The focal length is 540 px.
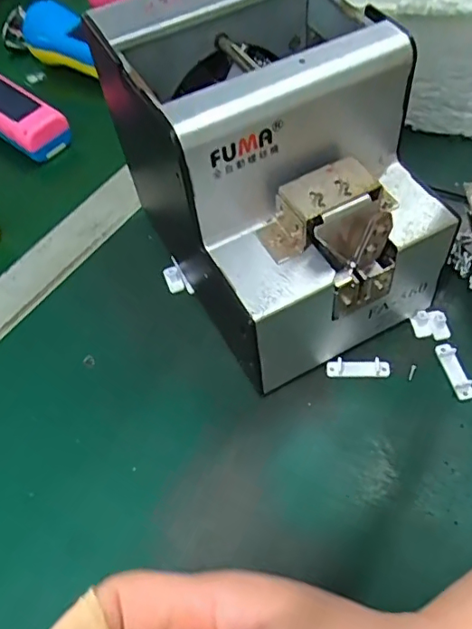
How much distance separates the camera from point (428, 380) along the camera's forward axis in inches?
12.18

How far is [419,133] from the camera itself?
0.426 meters

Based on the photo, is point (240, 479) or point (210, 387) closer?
point (240, 479)

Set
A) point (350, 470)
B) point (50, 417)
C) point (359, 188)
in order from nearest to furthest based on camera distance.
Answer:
1. point (359, 188)
2. point (350, 470)
3. point (50, 417)

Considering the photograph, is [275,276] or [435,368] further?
[435,368]

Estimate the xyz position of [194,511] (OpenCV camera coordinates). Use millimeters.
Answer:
(-22, 105, 281)

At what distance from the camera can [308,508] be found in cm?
27.8

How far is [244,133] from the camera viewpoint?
0.239 m

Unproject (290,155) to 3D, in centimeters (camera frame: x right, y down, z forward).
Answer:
(2.6, -7.6, 26.2)

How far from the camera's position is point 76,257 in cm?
39.0

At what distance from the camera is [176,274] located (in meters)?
0.367

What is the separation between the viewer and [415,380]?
12.26 inches

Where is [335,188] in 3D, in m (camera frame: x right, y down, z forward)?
(0.047, -0.060, 0.258)

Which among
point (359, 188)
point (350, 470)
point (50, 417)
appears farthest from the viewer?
point (50, 417)

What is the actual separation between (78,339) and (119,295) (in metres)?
0.041

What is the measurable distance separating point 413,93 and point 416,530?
0.305 metres

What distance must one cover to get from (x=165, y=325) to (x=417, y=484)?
7.08 inches

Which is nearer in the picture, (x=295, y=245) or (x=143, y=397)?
(x=295, y=245)

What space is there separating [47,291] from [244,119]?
205mm

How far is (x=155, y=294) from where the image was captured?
36.5cm

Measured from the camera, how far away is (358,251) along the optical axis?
0.268m

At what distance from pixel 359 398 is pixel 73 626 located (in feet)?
0.638

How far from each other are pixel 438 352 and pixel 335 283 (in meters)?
0.101
